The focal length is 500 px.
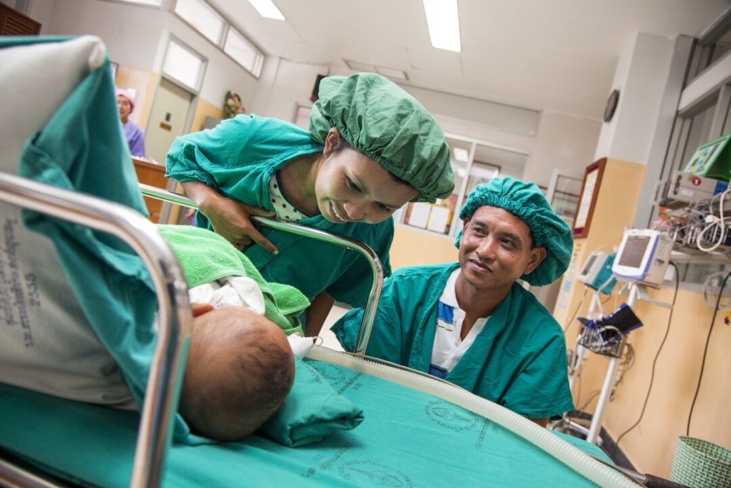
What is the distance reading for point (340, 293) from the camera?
1.81 meters

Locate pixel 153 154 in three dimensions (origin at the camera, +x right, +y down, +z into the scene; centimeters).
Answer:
(-293, -124, 691)

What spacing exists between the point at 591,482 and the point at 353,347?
815 mm

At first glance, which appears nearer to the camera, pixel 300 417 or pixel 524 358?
pixel 300 417

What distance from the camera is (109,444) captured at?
66 cm

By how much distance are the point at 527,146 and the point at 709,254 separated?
4.86 meters

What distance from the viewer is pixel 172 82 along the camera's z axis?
6684mm

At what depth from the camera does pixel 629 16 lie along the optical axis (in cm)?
430

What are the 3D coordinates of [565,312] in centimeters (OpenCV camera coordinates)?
(192, 65, 479)

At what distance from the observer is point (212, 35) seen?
282 inches

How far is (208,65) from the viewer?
725 centimetres

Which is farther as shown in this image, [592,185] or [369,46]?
[369,46]

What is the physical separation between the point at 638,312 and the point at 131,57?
6.35 metres

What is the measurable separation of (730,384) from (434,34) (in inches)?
180

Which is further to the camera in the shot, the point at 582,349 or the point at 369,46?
the point at 369,46

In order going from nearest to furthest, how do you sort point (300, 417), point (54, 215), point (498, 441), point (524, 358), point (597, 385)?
point (54, 215) → point (300, 417) → point (498, 441) → point (524, 358) → point (597, 385)

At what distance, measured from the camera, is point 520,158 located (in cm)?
775

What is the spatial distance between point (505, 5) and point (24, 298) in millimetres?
4836

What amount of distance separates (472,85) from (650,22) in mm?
3022

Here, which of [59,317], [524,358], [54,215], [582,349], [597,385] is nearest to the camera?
[54,215]

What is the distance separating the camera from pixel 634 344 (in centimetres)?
385

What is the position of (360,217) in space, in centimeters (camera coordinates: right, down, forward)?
(-1, -7, 127)

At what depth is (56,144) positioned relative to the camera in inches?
21.9
